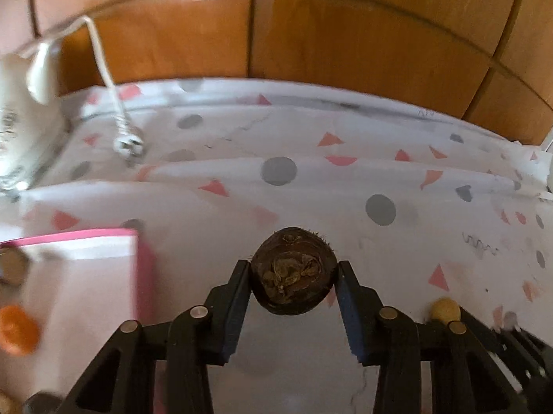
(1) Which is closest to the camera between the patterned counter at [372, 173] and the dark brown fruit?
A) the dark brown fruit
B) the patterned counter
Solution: A) the dark brown fruit
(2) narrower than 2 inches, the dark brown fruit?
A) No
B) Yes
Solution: B) Yes
